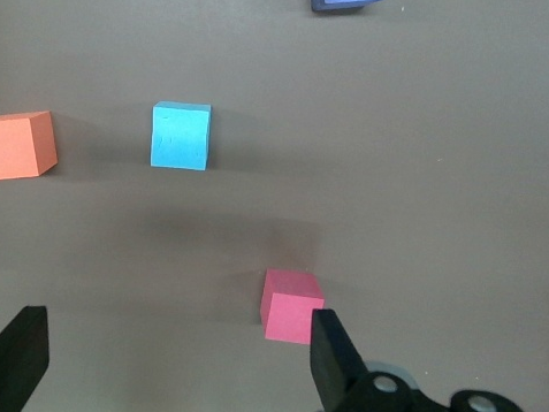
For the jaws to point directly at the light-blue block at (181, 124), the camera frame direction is up.
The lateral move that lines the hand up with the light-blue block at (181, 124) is 1.9 cm left.
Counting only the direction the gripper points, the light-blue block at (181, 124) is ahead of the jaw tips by 29.3 cm.
